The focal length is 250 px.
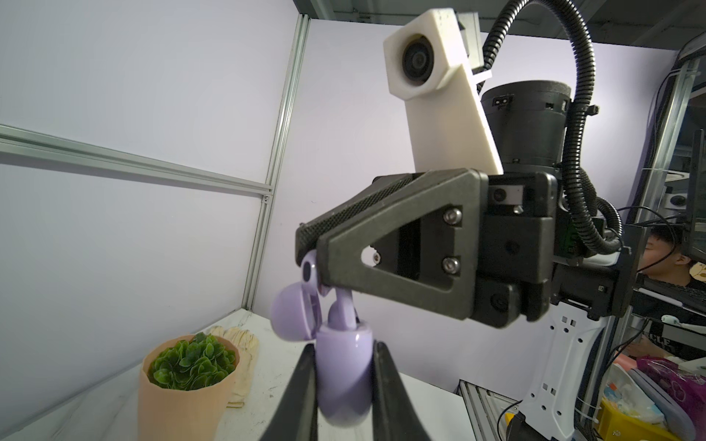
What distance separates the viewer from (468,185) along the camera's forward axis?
11.1cm

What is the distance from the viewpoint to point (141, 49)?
416mm

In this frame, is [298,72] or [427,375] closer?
[427,375]

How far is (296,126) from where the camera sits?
2.767 ft

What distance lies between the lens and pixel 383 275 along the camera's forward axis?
0.10 meters

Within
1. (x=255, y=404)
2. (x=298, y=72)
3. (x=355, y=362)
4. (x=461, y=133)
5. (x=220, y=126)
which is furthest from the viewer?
(x=298, y=72)

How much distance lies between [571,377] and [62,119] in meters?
0.81

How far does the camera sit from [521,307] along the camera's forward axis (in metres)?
0.12

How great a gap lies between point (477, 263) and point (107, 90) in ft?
1.81

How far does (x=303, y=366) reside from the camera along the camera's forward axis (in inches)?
3.13

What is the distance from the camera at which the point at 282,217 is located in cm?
86.4

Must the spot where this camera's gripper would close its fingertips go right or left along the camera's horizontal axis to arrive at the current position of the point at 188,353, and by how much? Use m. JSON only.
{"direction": "left", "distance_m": 0.259}

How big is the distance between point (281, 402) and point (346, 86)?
0.86 m

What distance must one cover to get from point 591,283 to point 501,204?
376 millimetres

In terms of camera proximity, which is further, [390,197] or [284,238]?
[284,238]

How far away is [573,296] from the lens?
0.37m

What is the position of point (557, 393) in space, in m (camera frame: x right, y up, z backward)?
(0.319, -0.248, -0.374)

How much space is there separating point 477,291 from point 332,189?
0.72 meters

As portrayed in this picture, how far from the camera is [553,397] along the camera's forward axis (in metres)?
0.38

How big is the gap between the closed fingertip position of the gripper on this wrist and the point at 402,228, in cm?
6.9

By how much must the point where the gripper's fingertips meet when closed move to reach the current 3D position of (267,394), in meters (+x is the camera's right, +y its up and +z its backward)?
(-0.166, -0.299, -0.428)

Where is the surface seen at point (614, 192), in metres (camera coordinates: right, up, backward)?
(0.692, 0.060, -0.640)

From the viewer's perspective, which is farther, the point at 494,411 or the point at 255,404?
the point at 494,411

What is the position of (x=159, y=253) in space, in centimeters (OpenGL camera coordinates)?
(-40.1, -7.2, -53.4)

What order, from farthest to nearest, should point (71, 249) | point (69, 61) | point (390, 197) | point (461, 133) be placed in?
point (71, 249)
point (69, 61)
point (461, 133)
point (390, 197)

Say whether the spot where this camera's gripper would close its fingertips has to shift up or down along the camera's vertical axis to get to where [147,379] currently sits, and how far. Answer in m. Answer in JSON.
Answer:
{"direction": "down", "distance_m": 0.158}

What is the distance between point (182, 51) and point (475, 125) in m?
0.58
